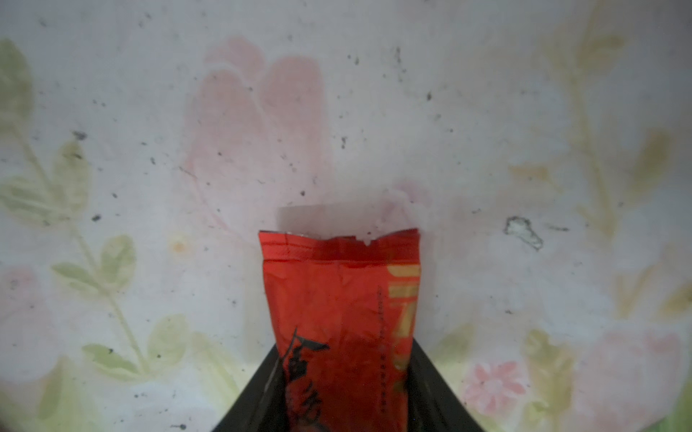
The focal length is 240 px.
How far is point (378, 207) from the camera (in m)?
0.091
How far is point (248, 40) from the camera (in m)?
0.078
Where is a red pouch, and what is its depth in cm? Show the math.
Location: (340, 287)
Edge pixels: (274, 332), (413, 330)
Apparent span = √((413 - 274)² + (332 - 330)²) = 139 px
Actual span ≈ 4.4 cm
Depth = focal length · actual span / apparent span = 240 · 4.4 / 139 = 7.6 cm
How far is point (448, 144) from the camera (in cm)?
8.5
